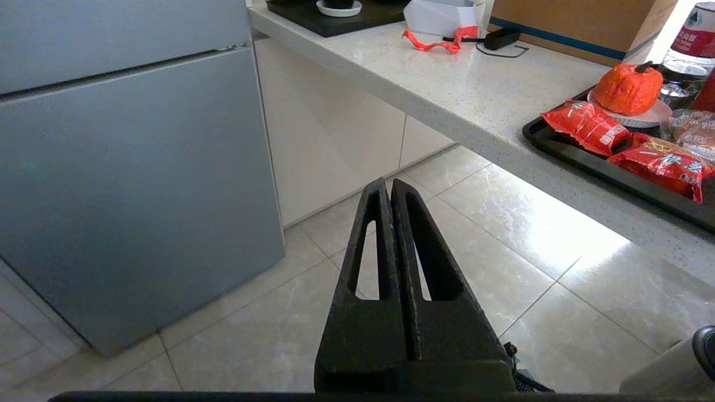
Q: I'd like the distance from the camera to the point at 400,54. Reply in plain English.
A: The camera is 63.0 cm from the point at 400,54.
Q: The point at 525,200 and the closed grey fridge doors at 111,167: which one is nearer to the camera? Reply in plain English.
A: I'd say the closed grey fridge doors at 111,167.
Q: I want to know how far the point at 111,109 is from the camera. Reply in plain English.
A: The camera is 69.4 cm from the point at 111,109.
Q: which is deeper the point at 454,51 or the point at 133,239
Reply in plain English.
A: The point at 133,239.
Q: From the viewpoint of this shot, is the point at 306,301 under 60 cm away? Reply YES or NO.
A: NO
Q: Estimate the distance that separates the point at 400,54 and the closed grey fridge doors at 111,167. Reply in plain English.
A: It's about 64.5 cm.
